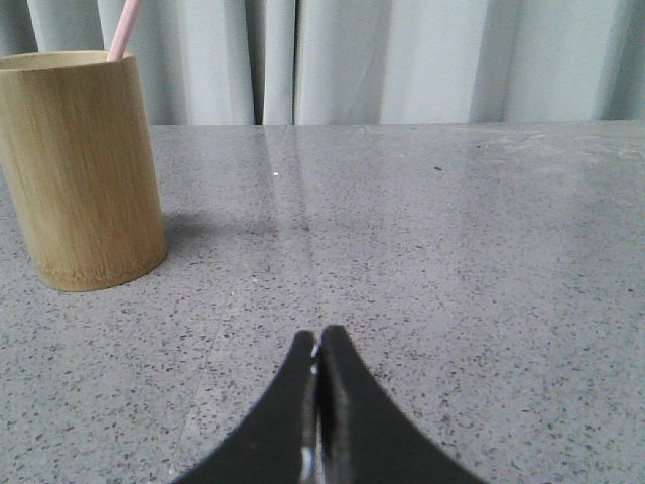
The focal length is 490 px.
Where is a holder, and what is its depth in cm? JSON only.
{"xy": [86, 171], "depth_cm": 26.9}
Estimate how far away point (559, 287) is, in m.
0.30
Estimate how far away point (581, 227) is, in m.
0.37
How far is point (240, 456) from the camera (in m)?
0.07
